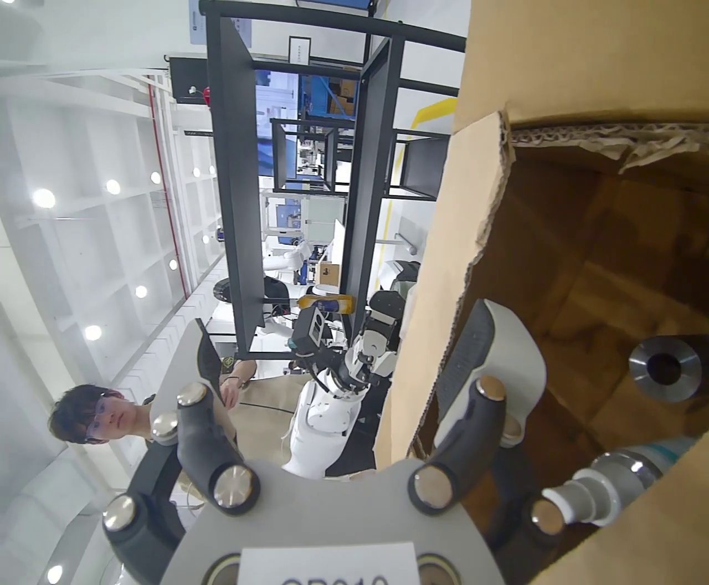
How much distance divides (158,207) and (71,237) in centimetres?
153.0

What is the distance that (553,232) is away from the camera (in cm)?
20.9

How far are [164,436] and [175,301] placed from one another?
18.890ft

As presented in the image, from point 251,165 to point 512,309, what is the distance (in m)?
0.69

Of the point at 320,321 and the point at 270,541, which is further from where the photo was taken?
the point at 320,321

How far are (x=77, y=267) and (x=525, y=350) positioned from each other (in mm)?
4585

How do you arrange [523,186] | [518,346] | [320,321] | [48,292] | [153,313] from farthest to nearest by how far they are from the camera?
[153,313]
[48,292]
[320,321]
[523,186]
[518,346]

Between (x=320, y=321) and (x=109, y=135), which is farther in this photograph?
(x=109, y=135)

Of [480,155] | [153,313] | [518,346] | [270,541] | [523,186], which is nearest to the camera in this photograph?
[270,541]

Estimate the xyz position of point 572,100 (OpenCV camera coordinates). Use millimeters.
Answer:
(80, -68, 85)

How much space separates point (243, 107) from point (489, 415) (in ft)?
2.45

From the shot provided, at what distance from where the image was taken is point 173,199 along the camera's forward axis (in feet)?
14.14

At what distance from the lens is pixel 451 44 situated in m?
0.47

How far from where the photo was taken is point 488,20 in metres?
0.12

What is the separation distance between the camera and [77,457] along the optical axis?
3156mm

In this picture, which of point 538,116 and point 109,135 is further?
point 109,135

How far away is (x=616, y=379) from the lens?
0.20 meters

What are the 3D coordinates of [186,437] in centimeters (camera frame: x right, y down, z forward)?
(-4.0, 3.6, 6.6)

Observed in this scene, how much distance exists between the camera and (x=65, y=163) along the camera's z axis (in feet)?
9.37

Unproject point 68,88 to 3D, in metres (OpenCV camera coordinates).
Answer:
(-3.091, -2.302, 2.621)

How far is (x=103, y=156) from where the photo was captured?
3.34m

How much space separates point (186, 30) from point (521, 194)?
11.343 ft

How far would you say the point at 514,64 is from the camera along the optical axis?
0.11 m
